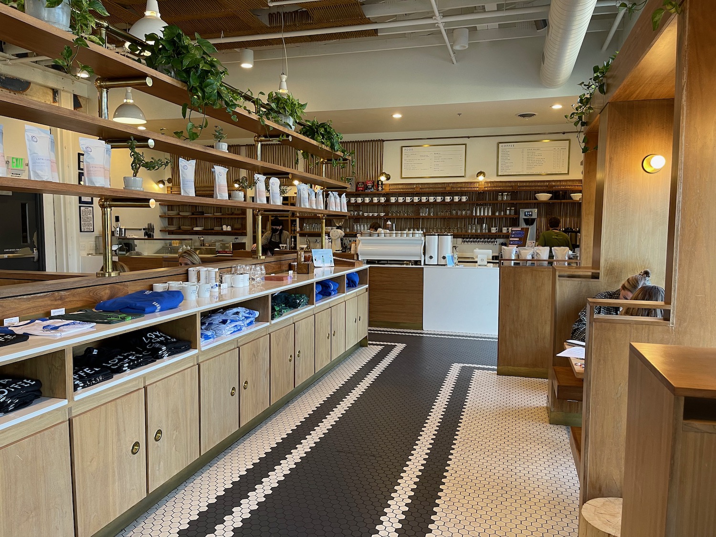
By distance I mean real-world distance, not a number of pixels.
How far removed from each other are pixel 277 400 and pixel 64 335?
2131 mm

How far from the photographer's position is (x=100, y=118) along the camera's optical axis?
2.85 meters

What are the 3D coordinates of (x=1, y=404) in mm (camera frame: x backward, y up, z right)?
(-1861, -497, -1307)

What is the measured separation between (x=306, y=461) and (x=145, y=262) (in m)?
6.08

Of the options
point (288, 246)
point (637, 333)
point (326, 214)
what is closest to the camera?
point (637, 333)

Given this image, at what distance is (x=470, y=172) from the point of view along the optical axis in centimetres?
1043

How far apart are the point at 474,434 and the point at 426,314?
3.75 m

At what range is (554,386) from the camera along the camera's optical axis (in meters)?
3.88

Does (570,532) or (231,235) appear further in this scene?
(231,235)

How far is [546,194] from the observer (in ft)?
32.1

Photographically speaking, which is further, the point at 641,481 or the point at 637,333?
the point at 637,333

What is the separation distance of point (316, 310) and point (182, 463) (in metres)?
2.15

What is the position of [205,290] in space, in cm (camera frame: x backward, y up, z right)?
(-344, -15, -103)

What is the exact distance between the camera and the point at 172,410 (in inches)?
107

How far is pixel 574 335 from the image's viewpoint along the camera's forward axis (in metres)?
4.12

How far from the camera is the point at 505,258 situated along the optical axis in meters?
5.35

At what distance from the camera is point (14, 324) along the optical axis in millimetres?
2314

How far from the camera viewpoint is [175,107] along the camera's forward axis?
9.22m

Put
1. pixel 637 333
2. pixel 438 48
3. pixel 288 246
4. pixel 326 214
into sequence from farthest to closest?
pixel 288 246 > pixel 438 48 > pixel 326 214 > pixel 637 333

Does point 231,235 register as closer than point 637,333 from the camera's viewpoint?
No

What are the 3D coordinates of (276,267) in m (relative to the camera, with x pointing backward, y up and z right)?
(-5.34, 0.01, -0.85)

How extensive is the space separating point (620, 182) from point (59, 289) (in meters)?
4.16

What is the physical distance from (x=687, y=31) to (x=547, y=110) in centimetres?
667
